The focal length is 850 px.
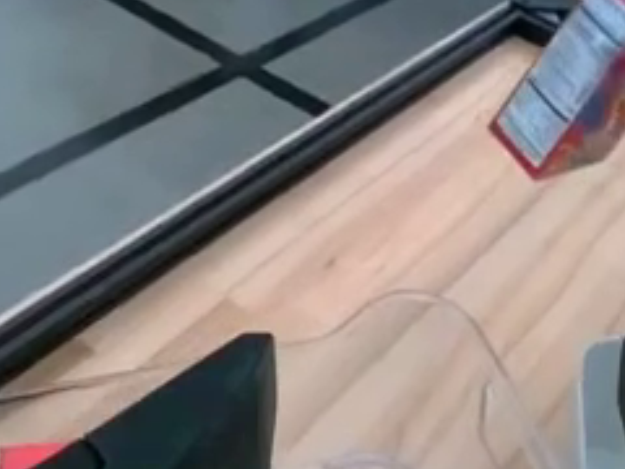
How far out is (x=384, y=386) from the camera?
18.12 inches

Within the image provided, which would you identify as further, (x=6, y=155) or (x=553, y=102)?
(x=6, y=155)

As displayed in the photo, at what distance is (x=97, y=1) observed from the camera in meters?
2.44

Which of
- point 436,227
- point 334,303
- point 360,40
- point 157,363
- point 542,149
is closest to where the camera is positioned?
point 542,149

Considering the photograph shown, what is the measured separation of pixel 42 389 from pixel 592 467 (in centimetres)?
28.5

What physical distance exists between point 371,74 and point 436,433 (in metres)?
1.93

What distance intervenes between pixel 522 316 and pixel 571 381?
0.05m

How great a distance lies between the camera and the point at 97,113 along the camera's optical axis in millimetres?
2054

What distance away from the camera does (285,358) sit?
47.1 centimetres

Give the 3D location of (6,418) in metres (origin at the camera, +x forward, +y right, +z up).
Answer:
(0.430, -0.151, -0.091)

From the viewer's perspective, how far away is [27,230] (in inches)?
68.38

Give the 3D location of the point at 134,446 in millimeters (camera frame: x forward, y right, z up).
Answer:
(75, -15, -19)

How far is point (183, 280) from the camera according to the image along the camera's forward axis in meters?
0.51

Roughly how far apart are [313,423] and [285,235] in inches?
5.62

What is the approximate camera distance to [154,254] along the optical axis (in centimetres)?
50.2

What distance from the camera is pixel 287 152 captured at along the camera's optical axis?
0.58 m

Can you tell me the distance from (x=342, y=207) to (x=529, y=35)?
0.30 metres

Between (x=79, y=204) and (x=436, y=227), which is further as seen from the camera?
(x=79, y=204)

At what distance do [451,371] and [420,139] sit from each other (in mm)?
220

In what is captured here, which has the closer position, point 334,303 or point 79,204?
point 334,303

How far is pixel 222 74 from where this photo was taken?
7.291 feet

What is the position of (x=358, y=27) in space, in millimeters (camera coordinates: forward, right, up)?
(2482, 138, 610)

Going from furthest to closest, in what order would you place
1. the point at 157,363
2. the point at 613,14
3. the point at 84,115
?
the point at 84,115, the point at 157,363, the point at 613,14
